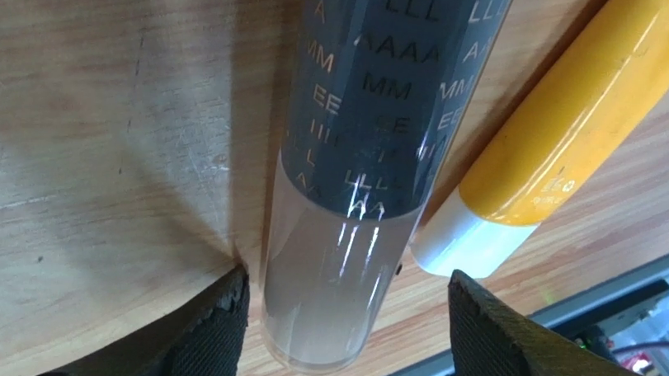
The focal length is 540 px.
<question>Give me the side offset to the orange tube located at <606, 68>, measured from the fingertips. Reply in plain English.</question>
<answer>For the orange tube located at <606, 68>: 61 millimeters to the right.</answer>
<question>how far in front of the tool tip is the orange tube located at <606, 68>, along the approach
Reply in plain English.</question>
<answer>Close to 24 millimeters.</answer>
